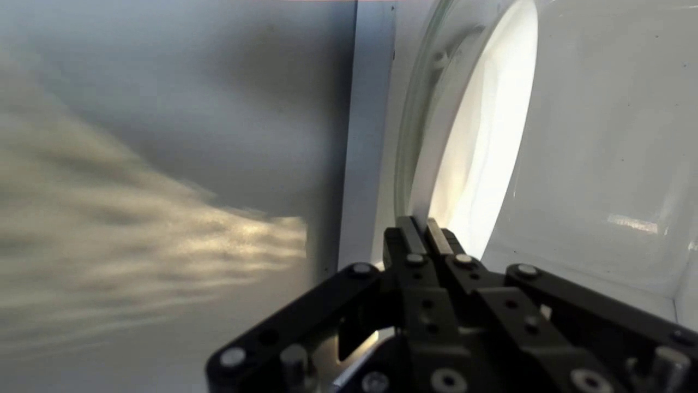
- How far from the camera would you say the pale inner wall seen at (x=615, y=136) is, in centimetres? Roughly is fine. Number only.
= 38
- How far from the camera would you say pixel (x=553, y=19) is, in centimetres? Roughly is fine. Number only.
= 38
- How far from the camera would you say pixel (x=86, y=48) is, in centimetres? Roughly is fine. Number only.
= 13
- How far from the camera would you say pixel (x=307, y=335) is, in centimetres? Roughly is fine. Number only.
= 9
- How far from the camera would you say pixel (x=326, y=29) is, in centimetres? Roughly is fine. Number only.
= 22
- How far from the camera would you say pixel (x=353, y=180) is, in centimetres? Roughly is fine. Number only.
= 24
